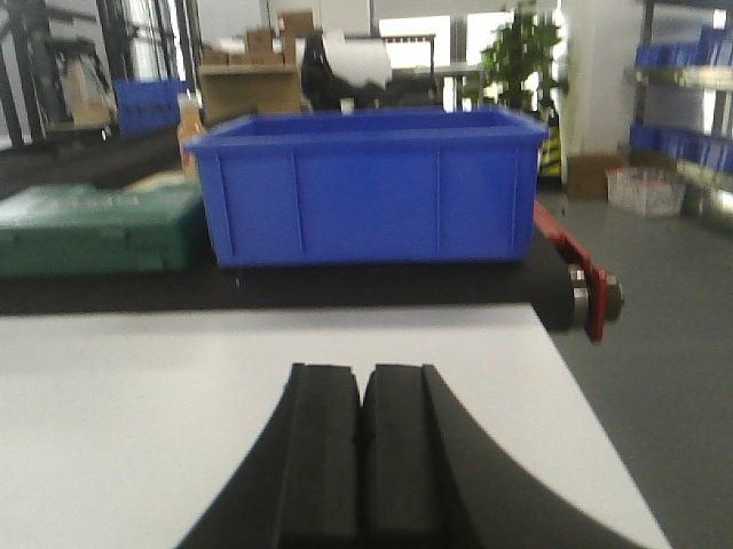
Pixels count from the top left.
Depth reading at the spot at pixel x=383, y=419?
around 98 millimeters

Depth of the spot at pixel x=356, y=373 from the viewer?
around 609 millimeters

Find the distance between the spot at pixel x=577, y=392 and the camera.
around 553 millimeters

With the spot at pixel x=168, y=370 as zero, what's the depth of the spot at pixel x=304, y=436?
around -535 millimeters

